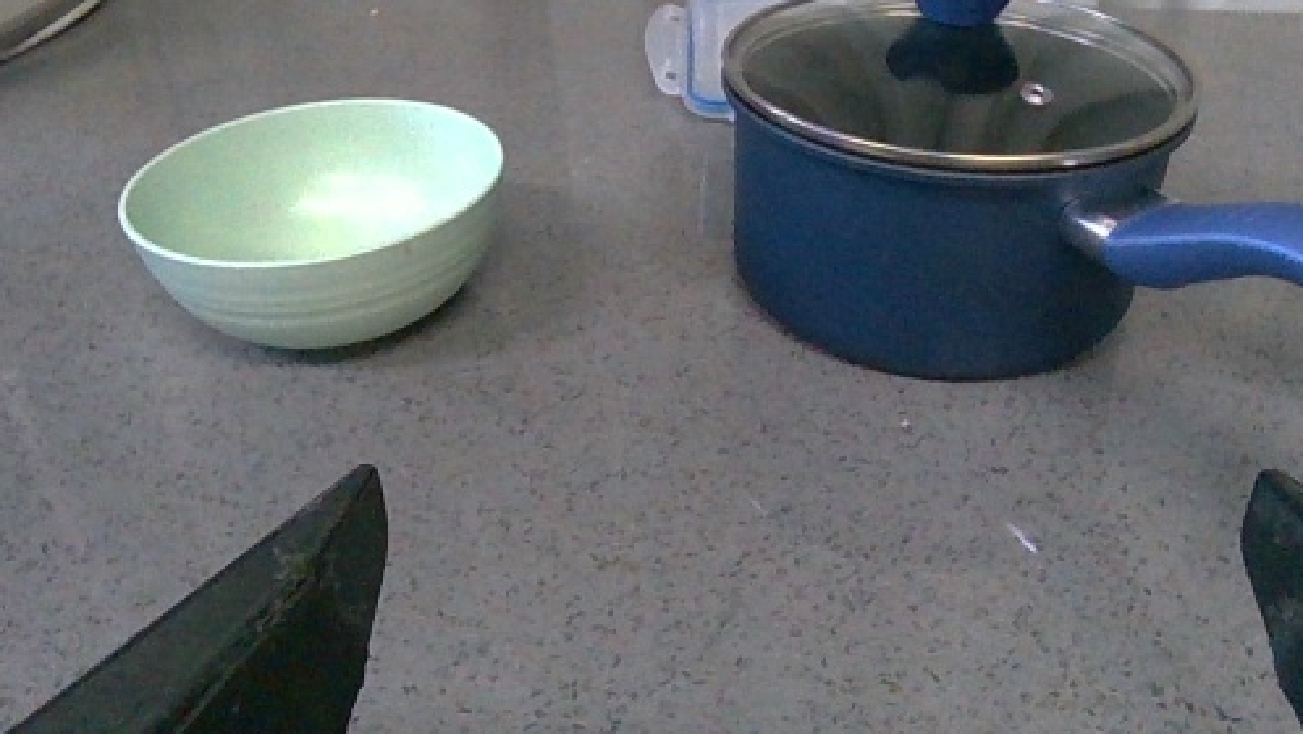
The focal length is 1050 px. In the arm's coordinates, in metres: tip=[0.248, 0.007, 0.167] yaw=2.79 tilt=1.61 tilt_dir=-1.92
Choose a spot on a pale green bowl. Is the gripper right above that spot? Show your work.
Pale green bowl: at (321, 224)
Spot straight below the gripper: below the picture
Offset right in the picture ≈ -0.173 m
Offset up in the picture ≈ 0.309 m
Picture right, in the arm's axes = (cos(yaw), sin(yaw)) = (cos(2.79), sin(2.79)) = (-0.939, 0.344)
Picture up, in the arm's axes = (-sin(yaw), cos(yaw)) = (-0.344, -0.939)
Move = offset right × picture right + offset up × picture up = -0.173 × (-0.939, 0.344) + 0.309 × (-0.344, -0.939) = (0.056, -0.350) m
New position = tip + move = (0.248, 0.007) + (0.056, -0.350) = (0.304, -0.343) m
Distance to move = √(0.056² + (-0.350)²) = 0.354 m
Lined up (within 0.02 m)? 0.354 ≥ 0.02, so no
